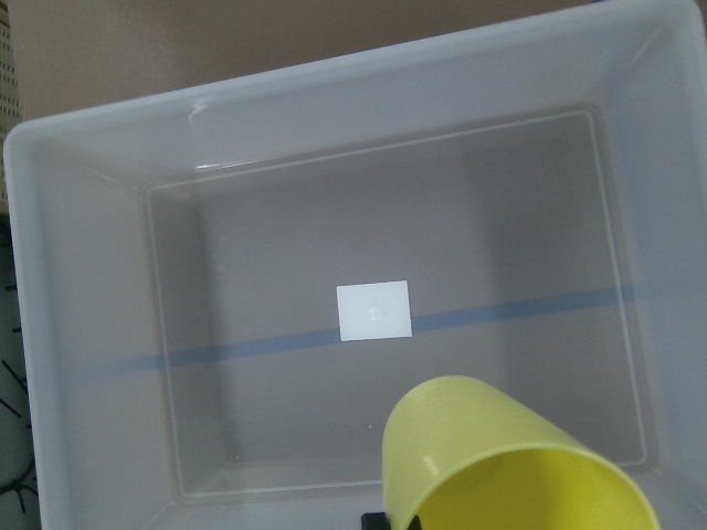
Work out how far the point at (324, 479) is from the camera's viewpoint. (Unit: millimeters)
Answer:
319 millimeters
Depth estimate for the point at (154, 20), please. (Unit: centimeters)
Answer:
34.5 centimeters
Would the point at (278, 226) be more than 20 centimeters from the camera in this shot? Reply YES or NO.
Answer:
YES
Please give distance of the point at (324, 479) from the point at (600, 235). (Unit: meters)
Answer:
0.221 meters
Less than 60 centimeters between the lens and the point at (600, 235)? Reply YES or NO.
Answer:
YES
